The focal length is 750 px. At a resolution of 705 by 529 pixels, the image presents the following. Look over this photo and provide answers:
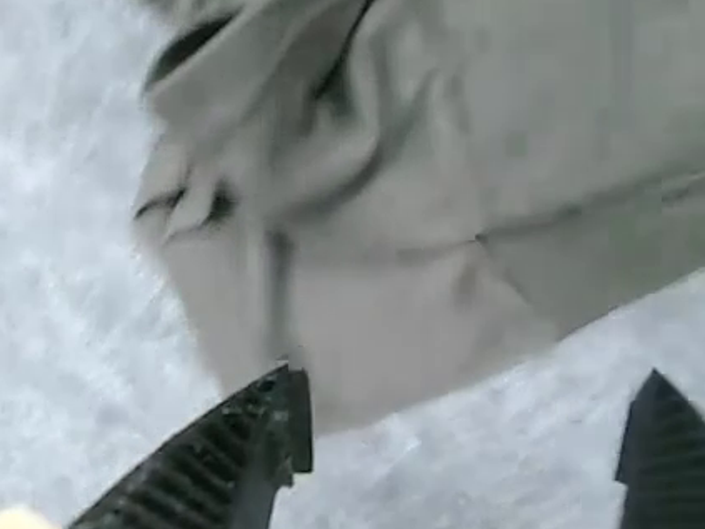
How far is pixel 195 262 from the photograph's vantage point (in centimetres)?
22.4

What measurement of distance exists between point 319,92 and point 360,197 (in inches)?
1.23

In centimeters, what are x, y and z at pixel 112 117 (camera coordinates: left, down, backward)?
(6.5, -4.0, -20.8)

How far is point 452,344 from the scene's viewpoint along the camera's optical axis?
9.20 inches

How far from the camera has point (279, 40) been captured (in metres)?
0.198

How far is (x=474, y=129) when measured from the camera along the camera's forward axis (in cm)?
21.0

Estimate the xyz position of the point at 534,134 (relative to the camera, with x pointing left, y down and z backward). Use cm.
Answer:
(-5.0, -3.6, -21.0)

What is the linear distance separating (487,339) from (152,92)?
0.121m

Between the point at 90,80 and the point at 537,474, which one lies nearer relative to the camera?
the point at 90,80

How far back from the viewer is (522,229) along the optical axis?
22.0 cm

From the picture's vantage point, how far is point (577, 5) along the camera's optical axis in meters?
0.198

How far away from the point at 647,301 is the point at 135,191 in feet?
0.506

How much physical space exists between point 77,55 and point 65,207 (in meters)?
0.043

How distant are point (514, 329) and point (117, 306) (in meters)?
0.121

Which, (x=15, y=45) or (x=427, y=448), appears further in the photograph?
(x=427, y=448)

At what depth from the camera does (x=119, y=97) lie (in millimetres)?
206

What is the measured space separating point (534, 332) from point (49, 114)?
0.153 m

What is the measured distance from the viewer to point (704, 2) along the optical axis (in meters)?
0.197

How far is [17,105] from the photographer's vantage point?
0.208 m

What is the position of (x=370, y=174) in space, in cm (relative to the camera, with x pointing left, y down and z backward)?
(-0.5, -2.5, -21.5)

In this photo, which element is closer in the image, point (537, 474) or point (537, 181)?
point (537, 181)
